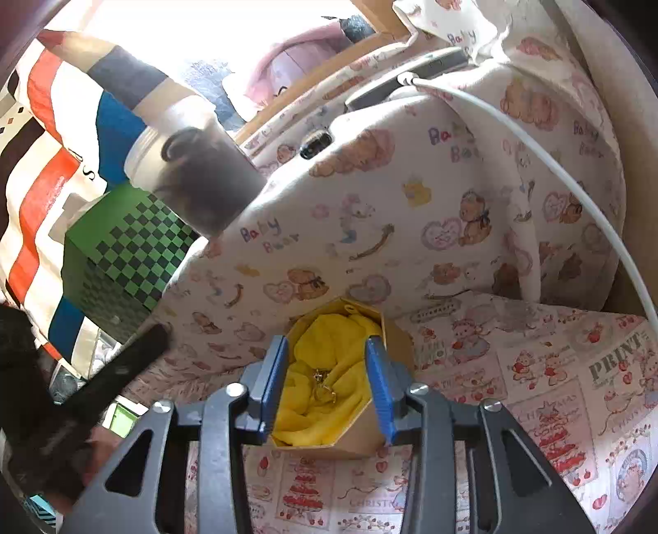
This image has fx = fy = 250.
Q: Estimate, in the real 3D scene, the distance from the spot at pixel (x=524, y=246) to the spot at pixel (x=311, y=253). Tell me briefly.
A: Roughly 14.2 cm.
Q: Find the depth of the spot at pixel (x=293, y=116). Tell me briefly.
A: 20.3 cm, roughly.
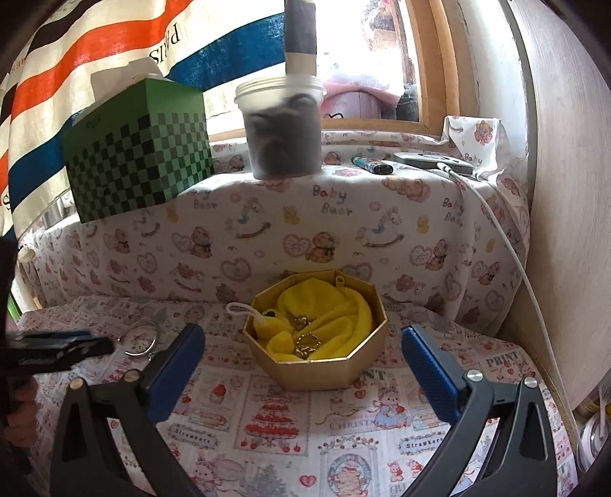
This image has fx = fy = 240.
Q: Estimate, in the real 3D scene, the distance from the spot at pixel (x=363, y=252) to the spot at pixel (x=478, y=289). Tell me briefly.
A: Roughly 17.8 cm.
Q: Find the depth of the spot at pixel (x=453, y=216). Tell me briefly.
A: 20.7 cm, roughly.
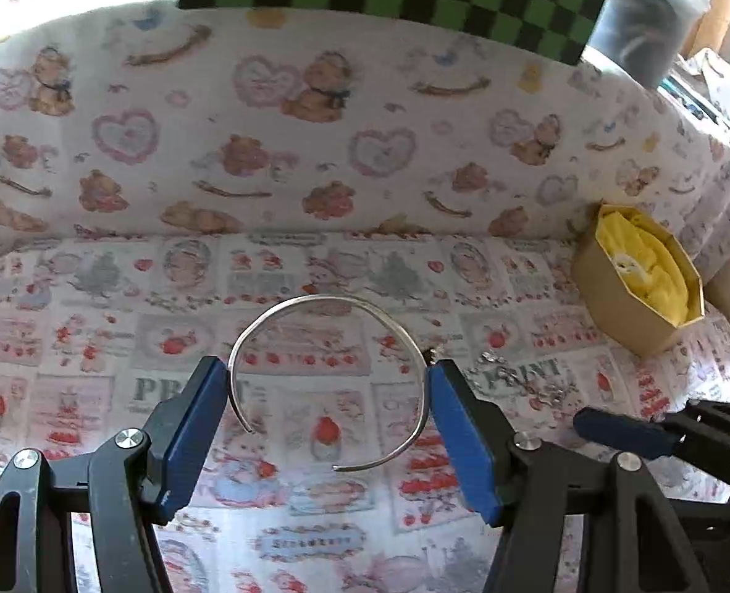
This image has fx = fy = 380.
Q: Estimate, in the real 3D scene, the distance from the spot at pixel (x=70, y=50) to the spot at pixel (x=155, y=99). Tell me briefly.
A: Roughly 5.0 cm.
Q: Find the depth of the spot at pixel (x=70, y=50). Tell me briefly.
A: 9.9 cm, roughly.
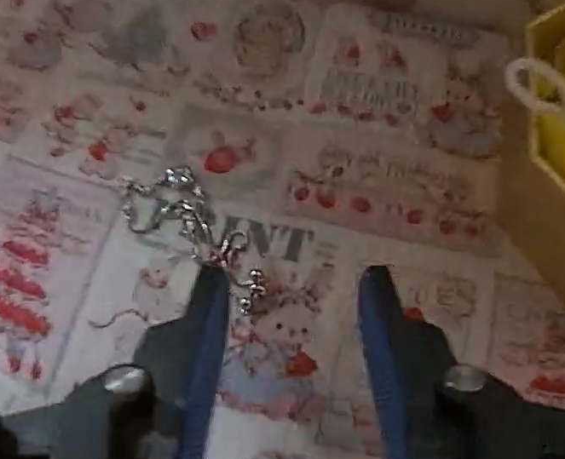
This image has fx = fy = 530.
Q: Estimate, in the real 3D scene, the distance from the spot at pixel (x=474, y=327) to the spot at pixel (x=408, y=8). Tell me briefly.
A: Roughly 12.5 cm.
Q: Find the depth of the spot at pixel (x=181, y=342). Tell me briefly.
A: 8.7 cm, roughly.
